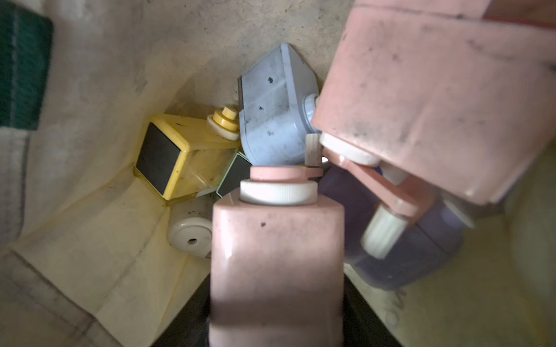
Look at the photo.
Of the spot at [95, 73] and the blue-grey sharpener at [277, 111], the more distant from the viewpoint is the blue-grey sharpener at [277, 111].
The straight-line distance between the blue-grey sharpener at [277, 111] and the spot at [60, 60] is 10.7 centimetres.
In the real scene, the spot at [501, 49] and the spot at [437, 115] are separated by 2.2 centimetres, point to point.
